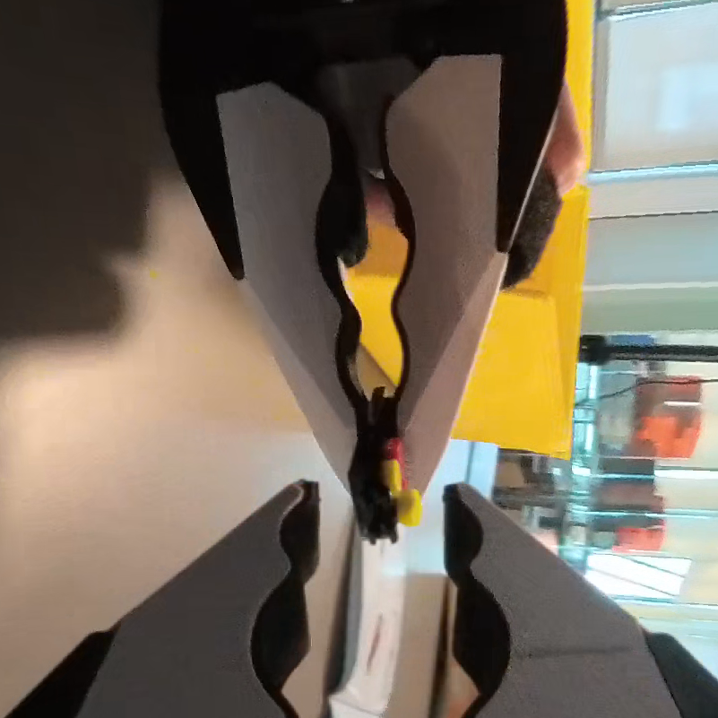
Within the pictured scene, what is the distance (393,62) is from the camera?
0.662 ft

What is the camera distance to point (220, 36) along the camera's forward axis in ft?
0.621

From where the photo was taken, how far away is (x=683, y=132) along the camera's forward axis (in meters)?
3.493

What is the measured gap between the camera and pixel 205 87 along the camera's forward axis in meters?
0.188

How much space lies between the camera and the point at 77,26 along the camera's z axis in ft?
0.655

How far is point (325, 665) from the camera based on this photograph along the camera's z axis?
332mm
